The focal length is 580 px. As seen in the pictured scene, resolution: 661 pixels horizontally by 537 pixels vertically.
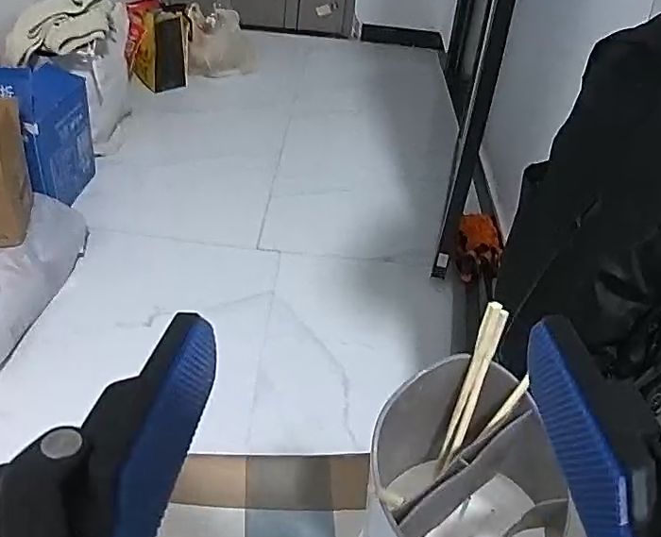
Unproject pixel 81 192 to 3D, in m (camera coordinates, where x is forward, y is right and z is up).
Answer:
(1.330, -0.612, 0.168)

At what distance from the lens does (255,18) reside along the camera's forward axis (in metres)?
2.331

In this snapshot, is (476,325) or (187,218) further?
(187,218)

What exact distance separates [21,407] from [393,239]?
0.866 metres

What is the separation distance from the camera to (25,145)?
1086 mm

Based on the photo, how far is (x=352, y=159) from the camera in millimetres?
1587

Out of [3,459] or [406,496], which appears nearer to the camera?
[406,496]

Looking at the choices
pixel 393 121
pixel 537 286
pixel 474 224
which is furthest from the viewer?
pixel 393 121

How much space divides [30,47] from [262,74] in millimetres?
953

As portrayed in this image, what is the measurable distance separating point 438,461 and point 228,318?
0.846m

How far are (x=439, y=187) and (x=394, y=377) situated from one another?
0.651m

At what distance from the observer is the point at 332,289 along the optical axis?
1.192m

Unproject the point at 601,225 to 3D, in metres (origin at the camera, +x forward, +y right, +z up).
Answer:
(0.472, 0.237, 0.033)

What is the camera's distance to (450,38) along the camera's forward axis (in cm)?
220.2

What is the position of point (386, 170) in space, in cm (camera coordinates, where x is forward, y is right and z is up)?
(155.3, 15.1, 26.4)

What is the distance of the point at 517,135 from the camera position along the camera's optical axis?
1.236 m

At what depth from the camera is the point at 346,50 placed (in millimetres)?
2218

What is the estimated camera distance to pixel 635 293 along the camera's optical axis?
449 mm

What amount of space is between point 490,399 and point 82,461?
0.861 feet

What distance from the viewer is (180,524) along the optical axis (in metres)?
0.378

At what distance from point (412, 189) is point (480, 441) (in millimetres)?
1250

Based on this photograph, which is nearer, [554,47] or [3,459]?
[3,459]

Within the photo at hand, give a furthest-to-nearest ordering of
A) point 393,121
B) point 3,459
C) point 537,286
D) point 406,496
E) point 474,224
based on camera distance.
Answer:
point 393,121 → point 474,224 → point 3,459 → point 537,286 → point 406,496
